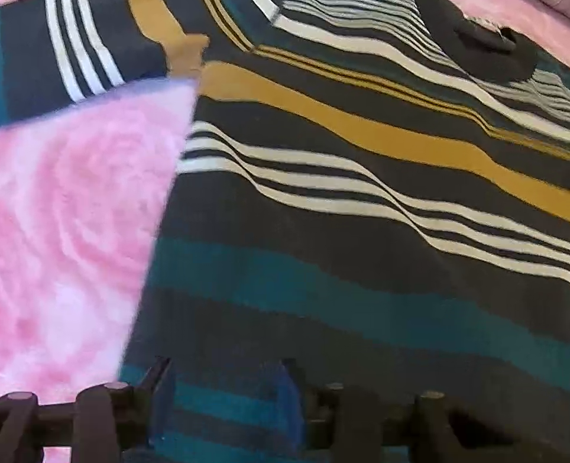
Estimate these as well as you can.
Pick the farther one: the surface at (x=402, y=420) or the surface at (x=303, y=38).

surface at (x=303, y=38)

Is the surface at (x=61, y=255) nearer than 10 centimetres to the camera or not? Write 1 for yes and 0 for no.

0

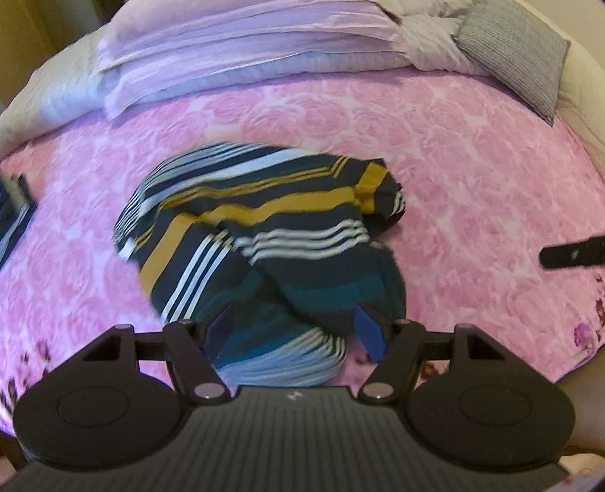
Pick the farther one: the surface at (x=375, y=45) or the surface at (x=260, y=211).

surface at (x=375, y=45)

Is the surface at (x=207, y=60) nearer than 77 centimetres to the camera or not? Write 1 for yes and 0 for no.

1

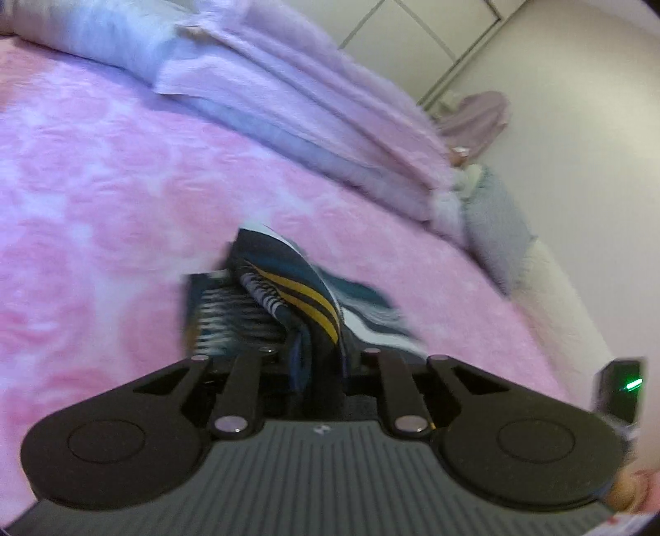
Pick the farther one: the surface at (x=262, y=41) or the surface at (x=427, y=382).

surface at (x=262, y=41)

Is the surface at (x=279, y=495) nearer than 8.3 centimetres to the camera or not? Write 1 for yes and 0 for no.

1

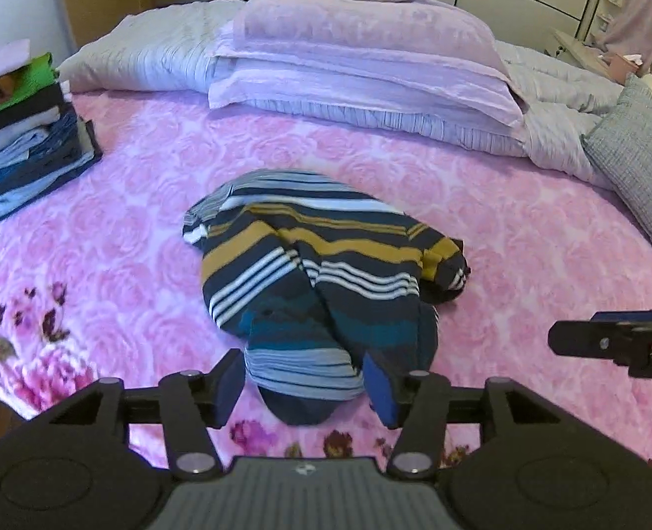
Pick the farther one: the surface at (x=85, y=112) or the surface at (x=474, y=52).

surface at (x=85, y=112)

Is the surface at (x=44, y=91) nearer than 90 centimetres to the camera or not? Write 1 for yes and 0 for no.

1

